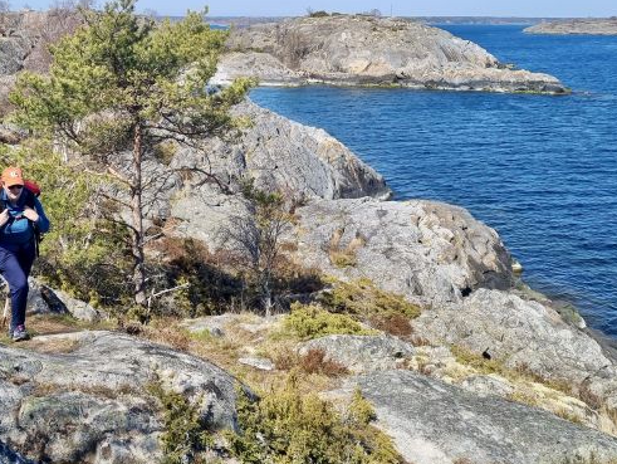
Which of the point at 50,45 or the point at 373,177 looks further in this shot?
the point at 373,177

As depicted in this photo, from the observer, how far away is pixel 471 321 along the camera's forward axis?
23.2 m

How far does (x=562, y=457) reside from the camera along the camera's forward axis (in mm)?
9522

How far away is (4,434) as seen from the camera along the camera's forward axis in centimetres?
599

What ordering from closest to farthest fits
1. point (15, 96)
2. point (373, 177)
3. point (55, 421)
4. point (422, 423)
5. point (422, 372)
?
point (55, 421) → point (422, 423) → point (422, 372) → point (15, 96) → point (373, 177)

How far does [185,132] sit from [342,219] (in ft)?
47.6

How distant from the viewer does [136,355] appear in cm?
786

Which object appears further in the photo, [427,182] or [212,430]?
[427,182]

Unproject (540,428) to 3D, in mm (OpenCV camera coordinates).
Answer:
(3555, 3010, 10212)

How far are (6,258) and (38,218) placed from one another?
0.75 meters

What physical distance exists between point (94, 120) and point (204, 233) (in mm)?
9963

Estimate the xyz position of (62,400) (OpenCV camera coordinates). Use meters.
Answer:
(-2.75, 1.87, 6.41)

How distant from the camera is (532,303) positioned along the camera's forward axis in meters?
25.0

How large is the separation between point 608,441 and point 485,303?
13859 mm

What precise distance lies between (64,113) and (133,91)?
7.83 feet

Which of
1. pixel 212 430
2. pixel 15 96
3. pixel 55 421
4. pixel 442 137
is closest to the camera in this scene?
pixel 55 421

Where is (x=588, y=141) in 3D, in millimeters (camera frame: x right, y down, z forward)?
(29304, -9947, 66480)

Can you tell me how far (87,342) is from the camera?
27.8 feet

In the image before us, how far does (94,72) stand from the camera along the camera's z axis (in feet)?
52.8

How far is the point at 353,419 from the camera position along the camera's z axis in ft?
29.9

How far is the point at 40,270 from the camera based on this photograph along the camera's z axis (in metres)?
16.0

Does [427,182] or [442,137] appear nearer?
[427,182]

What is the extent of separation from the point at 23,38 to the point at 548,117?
71.2m
